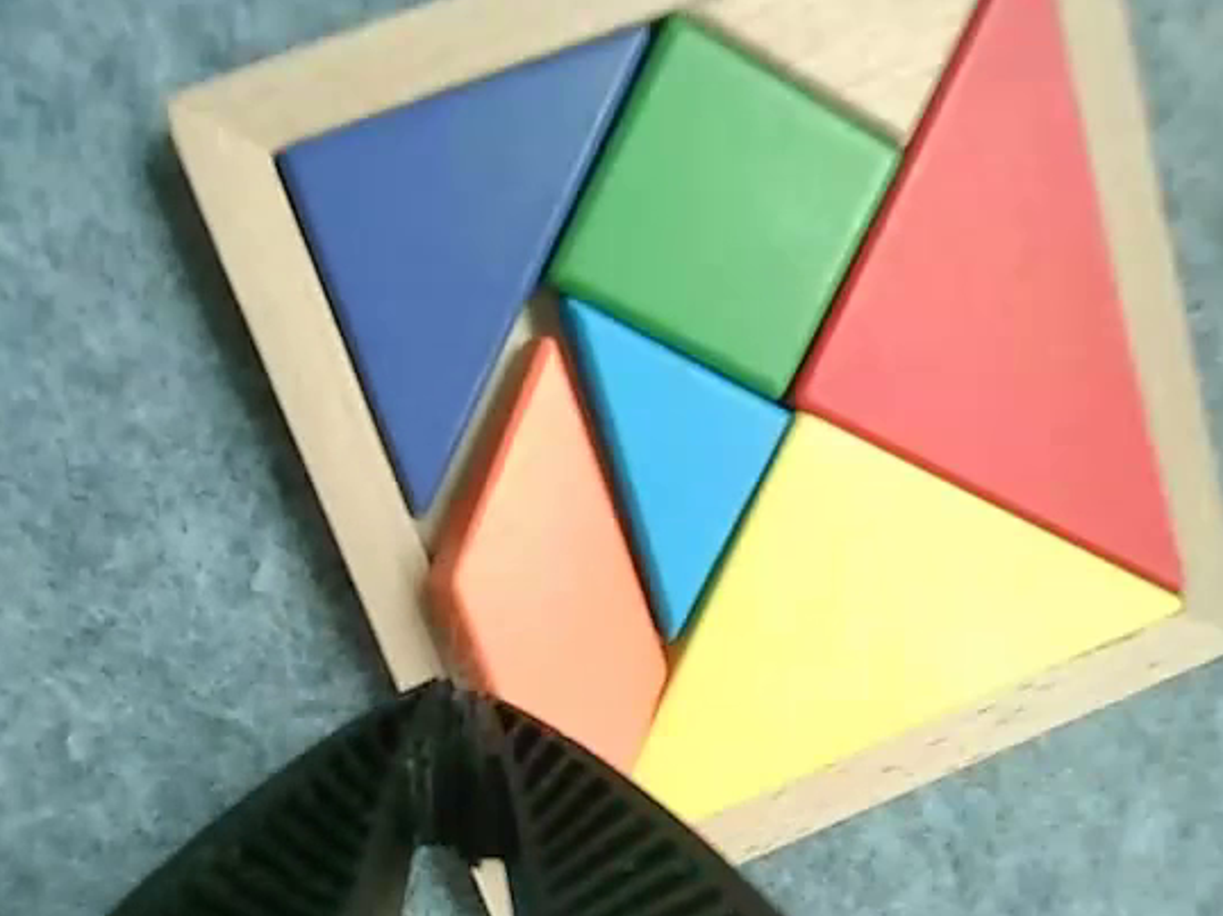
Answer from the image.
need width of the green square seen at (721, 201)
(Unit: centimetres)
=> 3.5 centimetres or so.
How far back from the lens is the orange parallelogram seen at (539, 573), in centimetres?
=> About 13.5 centimetres from the camera.
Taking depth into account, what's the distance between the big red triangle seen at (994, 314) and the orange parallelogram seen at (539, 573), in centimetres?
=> ~7.1 centimetres
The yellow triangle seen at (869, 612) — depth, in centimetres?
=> I'd say 14.4 centimetres.
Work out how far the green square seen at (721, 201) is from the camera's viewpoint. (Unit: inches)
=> The camera is 5.2 inches from the green square seen at (721, 201).
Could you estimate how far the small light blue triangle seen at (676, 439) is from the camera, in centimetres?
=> Estimated at 13.5 centimetres.
